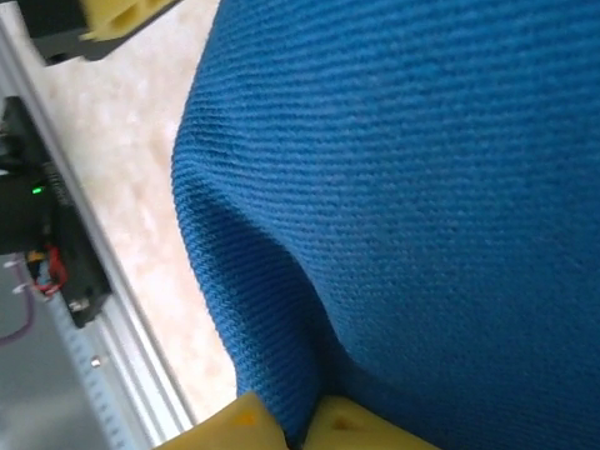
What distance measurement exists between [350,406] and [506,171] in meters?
0.05

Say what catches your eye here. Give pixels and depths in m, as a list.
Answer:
- fabric [458, 160]: 0.060 m

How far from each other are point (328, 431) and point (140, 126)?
26.1 centimetres

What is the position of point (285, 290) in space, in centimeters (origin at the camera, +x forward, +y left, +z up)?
(8.2, 0.2, -1.1)

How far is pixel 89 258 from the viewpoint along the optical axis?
36.3 cm

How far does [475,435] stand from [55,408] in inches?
20.05

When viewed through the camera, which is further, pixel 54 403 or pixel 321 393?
pixel 54 403

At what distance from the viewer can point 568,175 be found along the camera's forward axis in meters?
0.06

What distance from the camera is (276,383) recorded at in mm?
78

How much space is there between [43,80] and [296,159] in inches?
15.21

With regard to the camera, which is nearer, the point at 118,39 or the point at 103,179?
the point at 118,39

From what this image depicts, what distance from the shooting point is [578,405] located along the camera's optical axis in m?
0.07

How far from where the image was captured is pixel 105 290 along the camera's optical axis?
35.9 cm

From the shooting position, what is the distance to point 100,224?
0.35 m

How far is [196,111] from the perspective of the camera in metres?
0.08

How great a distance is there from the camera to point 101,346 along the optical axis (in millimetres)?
386

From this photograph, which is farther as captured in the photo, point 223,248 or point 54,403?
point 54,403

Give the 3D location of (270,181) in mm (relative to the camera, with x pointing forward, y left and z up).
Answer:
(72, 4, 6)
